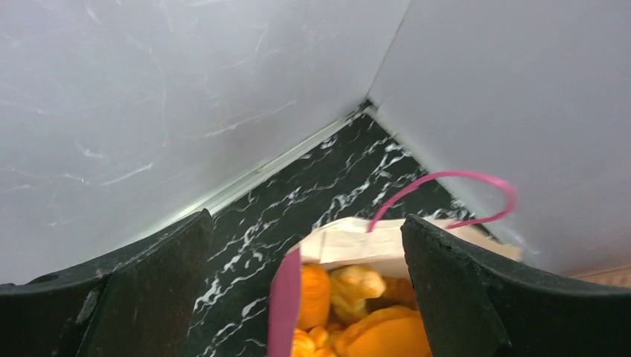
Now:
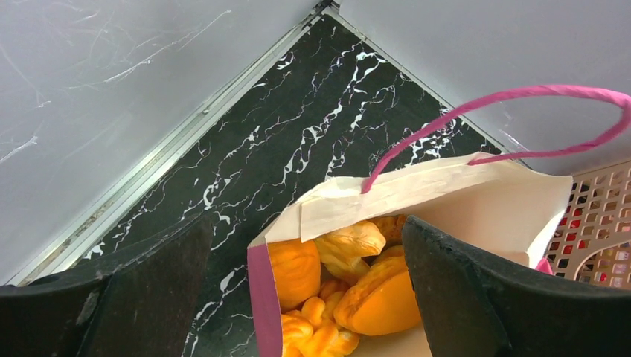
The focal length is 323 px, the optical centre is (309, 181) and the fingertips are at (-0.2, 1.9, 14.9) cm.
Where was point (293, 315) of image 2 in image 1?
[302, 331]
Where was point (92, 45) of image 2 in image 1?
[206, 112]
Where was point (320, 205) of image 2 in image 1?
[338, 235]
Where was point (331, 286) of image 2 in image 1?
[336, 326]
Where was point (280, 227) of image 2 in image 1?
[307, 246]
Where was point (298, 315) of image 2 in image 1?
[306, 333]
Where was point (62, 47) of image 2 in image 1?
[190, 111]
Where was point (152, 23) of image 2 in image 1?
[244, 104]
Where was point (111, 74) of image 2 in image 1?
[209, 132]
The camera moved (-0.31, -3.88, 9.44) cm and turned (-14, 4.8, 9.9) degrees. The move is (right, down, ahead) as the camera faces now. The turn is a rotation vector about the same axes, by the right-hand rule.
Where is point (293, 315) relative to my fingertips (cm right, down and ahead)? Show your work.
In image 1: (302, 331)
Lens distortion: small
Without the rotation = (302, 331) rotated by (14, -4.8, -9.9) degrees = (294, 245)
Shift in y = 245 - 315 = -70 px
Pixels from centre = 245 - 181 = 64 px
Depth = (focal length * move down - pixels from centre * move ahead) / shift = (323 * (-3.88) - 64 * 9.44) / (-70) = (-1253.24 - 604.16) / (-70) = -1857.4 / (-70) = 26.5 cm
Right of the camera = (x - centre x) * depth / focal length = (293 - 309) * 26.5 / 323 = -1.3 cm
Down from the camera = (y - centre y) * depth / focal length = (315 - 181) * 26.5 / 323 = 11.0 cm
From the fingertips = (right, down, depth) - fingertips = (-1.3, 11.0, 26.5) - (-0.2, 1.9, 14.9) = (-1.1, 9.1, 11.6) cm
Between the fingers? no
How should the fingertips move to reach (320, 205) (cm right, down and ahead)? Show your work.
In image 1: (338, 235)
Lens distortion: small
Without the rotation = (338, 235) rotated by (14, -4.8, -9.9) degrees = (313, 152)
Shift in y = 152 - 205 = -53 px
Pixels from centre = 152 - 181 = -29 px
Depth = (focal length * move down - pixels from centre * move ahead) / shift = (323 * (-3.88) - (-29) * 9.44) / (-53) = (-1253.24 - (-273.76)) / (-53) = -979.48 / (-53) = 18.5 cm
Right of the camera = (x - centre x) * depth / focal length = (320 - 309) * 18.5 / 323 = 0.6 cm
Down from the camera = (y - centre y) * depth / focal length = (205 - 181) * 18.5 / 323 = 1.4 cm
From the fingertips = (right, down, depth) - fingertips = (0.6, 1.4, 18.5) - (-0.2, 1.9, 14.9) = (0.8, -0.5, 3.6) cm
Between the fingers? no
